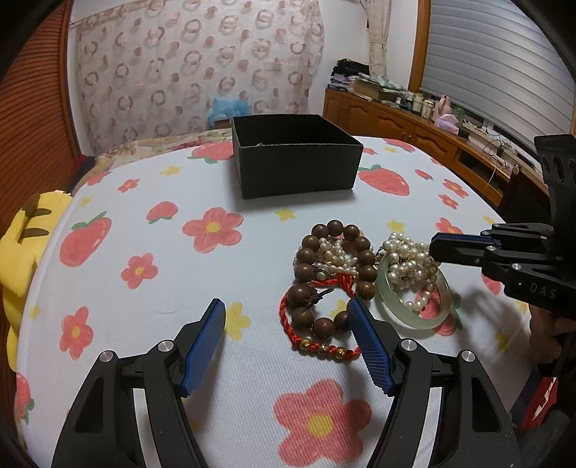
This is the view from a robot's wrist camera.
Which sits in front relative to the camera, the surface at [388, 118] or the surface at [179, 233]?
surface at [179, 233]
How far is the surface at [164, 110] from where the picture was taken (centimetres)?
145.7
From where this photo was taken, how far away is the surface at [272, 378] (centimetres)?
10.7
